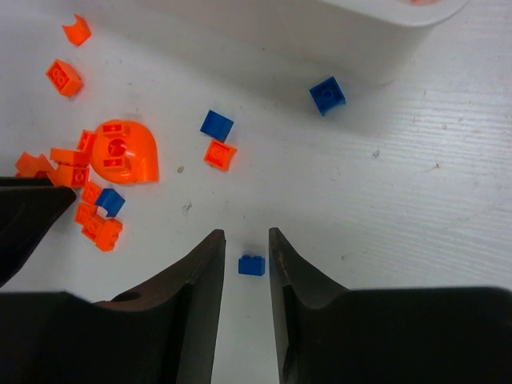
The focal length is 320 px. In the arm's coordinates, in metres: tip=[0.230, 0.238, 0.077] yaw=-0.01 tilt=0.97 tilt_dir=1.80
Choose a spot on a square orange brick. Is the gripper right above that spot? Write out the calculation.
Square orange brick: at (219, 154)
Going straight down, the gripper lands at: (278, 228)
Offset right in the image ≈ -0.035 m
Offset up in the image ≈ 0.049 m
Image right, in the arm's axes = (cos(yaw), sin(yaw)) = (cos(-0.01), sin(-0.01)) = (1.000, -0.010)
Image up, in the arm's axes = (-sin(yaw), cos(yaw)) = (0.010, 1.000)
Move = offset right × image right + offset up × image up = -0.035 × (1.000, -0.010) + 0.049 × (0.010, 1.000) = (-0.035, 0.049) m
Goal = tip + move = (0.230, 0.238) + (-0.035, 0.049) = (0.195, 0.287) m
Length of the move = √((-0.035)² + 0.049²) = 0.060 m
Lined up (within 0.02 m)? 0.060 ≥ 0.02, so no
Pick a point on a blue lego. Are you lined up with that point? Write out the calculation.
Blue lego: at (328, 95)
Going straight down, the gripper lands at: (278, 228)
Offset right in the image ≈ 0.035 m
Offset up in the image ≈ 0.078 m
Image right, in the arm's axes = (cos(yaw), sin(yaw)) = (cos(-0.01), sin(-0.01)) = (1.000, -0.010)
Image up, in the arm's axes = (-sin(yaw), cos(yaw)) = (0.010, 1.000)
Move = offset right × image right + offset up × image up = 0.035 × (1.000, -0.010) + 0.078 × (0.010, 1.000) = (0.036, 0.078) m
Goal = tip + move = (0.230, 0.238) + (0.036, 0.078) = (0.266, 0.316) m
Length of the move = √(0.036² + 0.078²) = 0.086 m
Lined up (within 0.02 m)? 0.086 ≥ 0.02, so no
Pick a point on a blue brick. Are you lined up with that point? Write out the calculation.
Blue brick: at (109, 200)
Going straight down, the gripper lands at: (278, 228)
Offset right in the image ≈ -0.127 m
Offset up in the image ≈ 0.021 m
Image right, in the arm's axes = (cos(yaw), sin(yaw)) = (cos(-0.01), sin(-0.01)) = (1.000, -0.010)
Image up, in the arm's axes = (-sin(yaw), cos(yaw)) = (0.010, 1.000)
Move = offset right × image right + offset up × image up = -0.127 × (1.000, -0.010) + 0.021 × (0.010, 1.000) = (-0.127, 0.022) m
Goal = tip + move = (0.230, 0.238) + (-0.127, 0.022) = (0.103, 0.260) m
Length of the move = √((-0.127)² + 0.022²) = 0.129 m
Lined up (within 0.02 m)? 0.129 ≥ 0.02, so no
